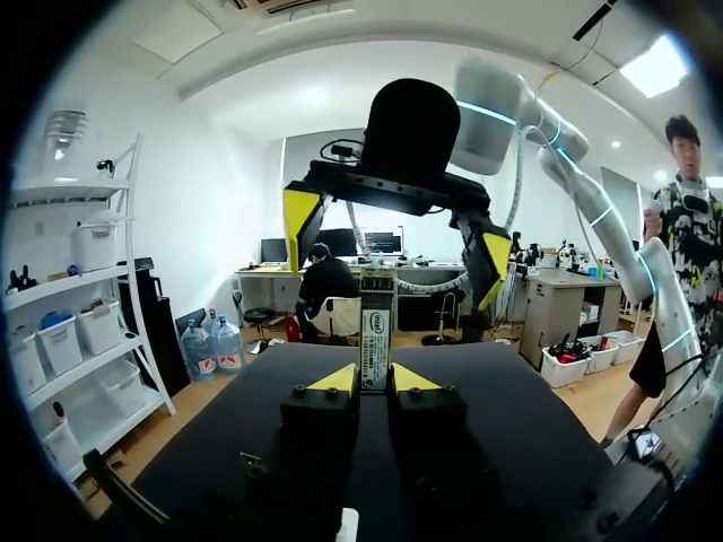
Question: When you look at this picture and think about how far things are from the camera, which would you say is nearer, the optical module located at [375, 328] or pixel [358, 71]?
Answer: the optical module located at [375, 328]

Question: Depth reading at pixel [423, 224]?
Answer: 286 cm

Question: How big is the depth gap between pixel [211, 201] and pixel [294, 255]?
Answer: 197 cm

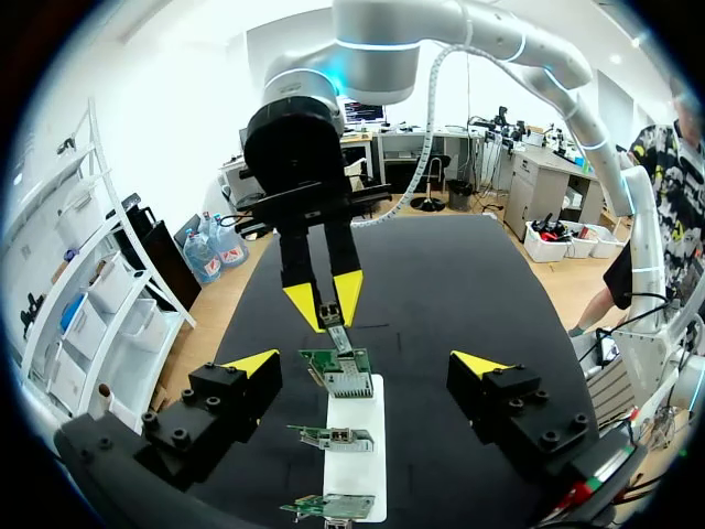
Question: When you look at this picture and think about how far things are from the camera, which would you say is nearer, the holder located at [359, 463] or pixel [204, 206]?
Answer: the holder located at [359, 463]

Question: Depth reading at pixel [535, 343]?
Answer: 32 cm

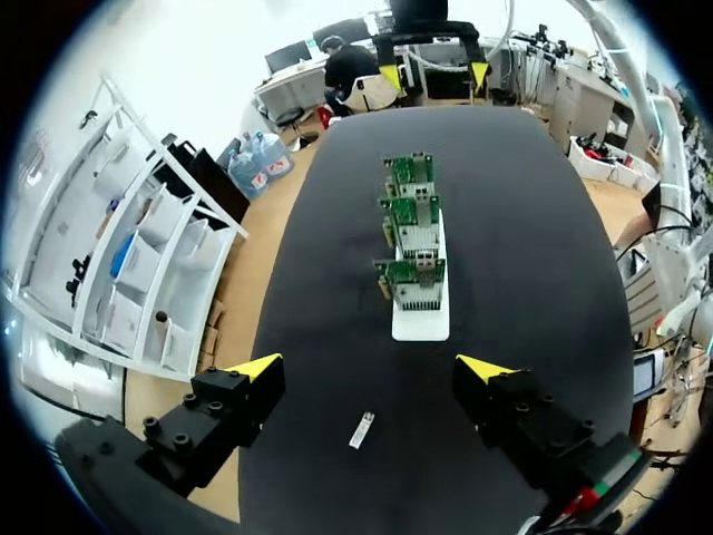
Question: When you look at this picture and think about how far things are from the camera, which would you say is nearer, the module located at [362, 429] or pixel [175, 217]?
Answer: the module located at [362, 429]

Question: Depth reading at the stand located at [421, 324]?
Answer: 32 cm

